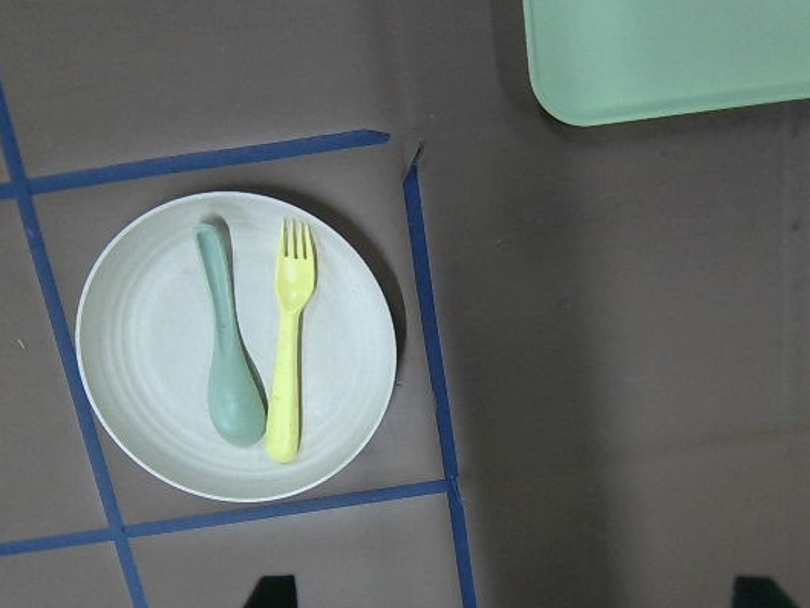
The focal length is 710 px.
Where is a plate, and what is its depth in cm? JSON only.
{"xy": [146, 308], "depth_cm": 45.4}
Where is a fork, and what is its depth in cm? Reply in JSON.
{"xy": [294, 259], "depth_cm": 44.2}
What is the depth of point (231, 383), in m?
0.46
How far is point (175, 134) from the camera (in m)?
0.43
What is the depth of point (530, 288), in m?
0.46
